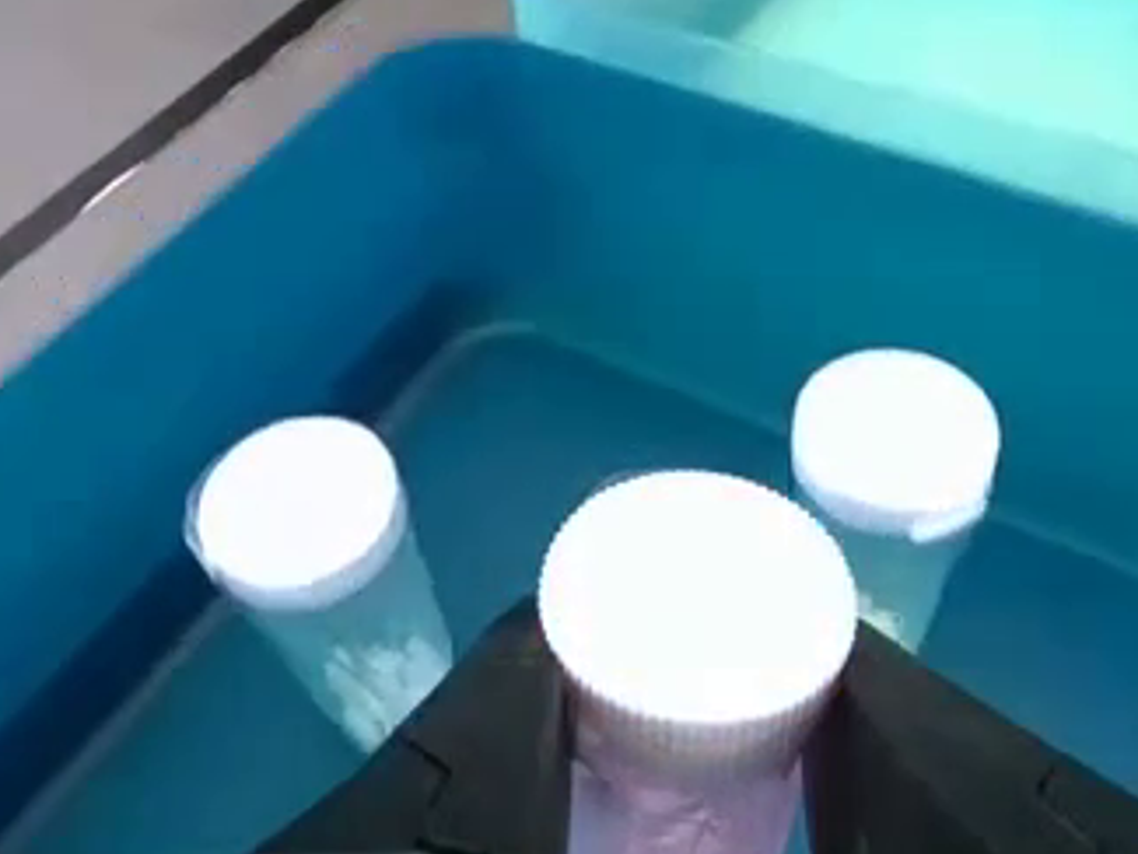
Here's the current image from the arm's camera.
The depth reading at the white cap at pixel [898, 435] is 0.147 metres.
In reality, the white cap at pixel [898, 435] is 0.027 metres wide.
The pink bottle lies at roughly 0.094 metres from the camera.
